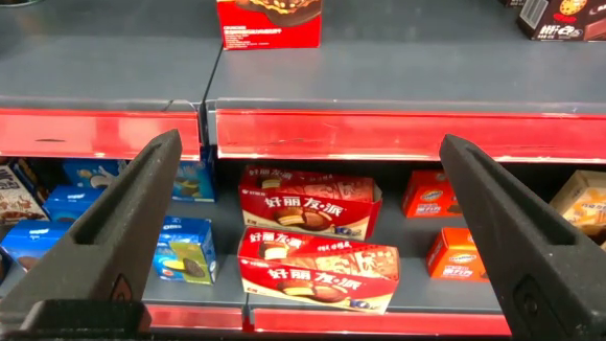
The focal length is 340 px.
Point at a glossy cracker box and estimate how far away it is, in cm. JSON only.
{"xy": [326, 204], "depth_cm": 58.4}
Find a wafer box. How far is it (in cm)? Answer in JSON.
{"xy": [305, 268], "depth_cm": 49.1}
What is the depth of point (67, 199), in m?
0.555
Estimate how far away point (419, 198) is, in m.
0.636
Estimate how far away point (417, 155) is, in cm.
28.5
